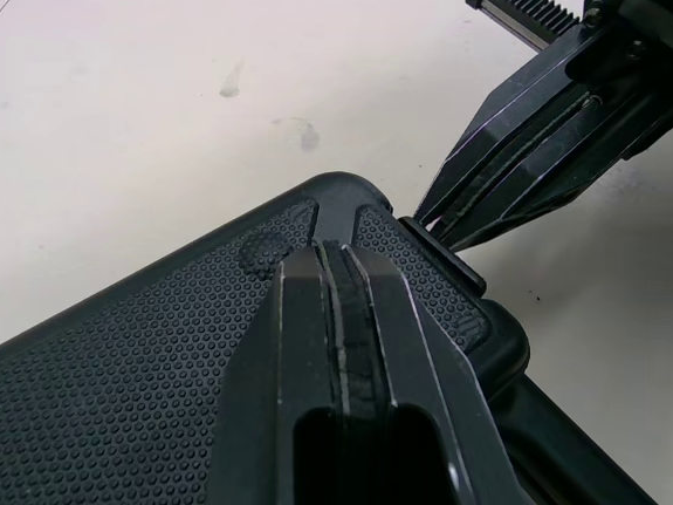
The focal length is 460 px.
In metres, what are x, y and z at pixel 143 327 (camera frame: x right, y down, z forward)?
(-0.044, 0.017, 0.102)

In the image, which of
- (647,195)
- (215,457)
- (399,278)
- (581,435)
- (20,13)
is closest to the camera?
(215,457)

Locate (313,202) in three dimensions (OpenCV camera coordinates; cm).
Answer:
(-0.6, -1.4, 12.3)

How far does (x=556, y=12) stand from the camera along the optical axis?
0.487ft

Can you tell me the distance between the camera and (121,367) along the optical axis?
96 millimetres

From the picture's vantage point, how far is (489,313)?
0.099 meters

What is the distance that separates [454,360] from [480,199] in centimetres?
6.4

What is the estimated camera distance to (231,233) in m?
0.118

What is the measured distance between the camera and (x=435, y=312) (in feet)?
0.331

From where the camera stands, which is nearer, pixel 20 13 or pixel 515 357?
pixel 515 357

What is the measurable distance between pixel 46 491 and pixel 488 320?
92 millimetres

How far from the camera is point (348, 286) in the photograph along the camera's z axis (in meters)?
0.072

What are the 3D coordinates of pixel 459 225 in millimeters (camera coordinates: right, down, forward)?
(32, -7, 121)

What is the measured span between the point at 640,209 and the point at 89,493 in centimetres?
18.8

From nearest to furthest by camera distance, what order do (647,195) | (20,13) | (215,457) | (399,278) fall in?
(215,457)
(399,278)
(647,195)
(20,13)

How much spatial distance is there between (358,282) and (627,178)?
151 mm

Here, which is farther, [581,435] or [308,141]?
[308,141]

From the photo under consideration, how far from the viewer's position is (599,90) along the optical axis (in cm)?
12.0

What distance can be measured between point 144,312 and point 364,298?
60mm

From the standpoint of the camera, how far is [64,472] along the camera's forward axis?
83mm

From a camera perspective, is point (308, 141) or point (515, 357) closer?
point (515, 357)

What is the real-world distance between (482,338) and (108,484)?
7.7cm

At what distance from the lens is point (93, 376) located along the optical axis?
0.311 ft
